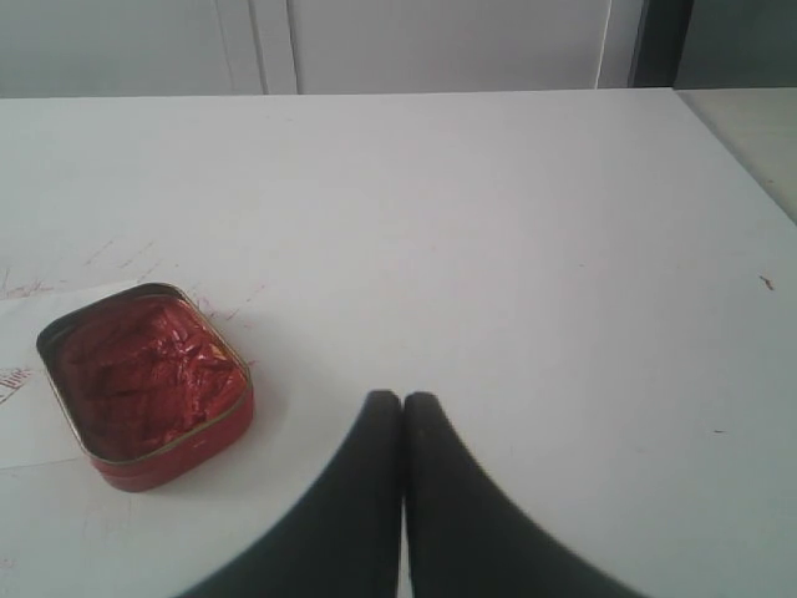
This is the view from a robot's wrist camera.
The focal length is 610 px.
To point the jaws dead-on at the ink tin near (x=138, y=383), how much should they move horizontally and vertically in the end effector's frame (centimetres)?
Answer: Left 12.9 cm, down 8.6 cm.
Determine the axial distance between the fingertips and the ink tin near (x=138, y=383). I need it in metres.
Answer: 0.173 m.
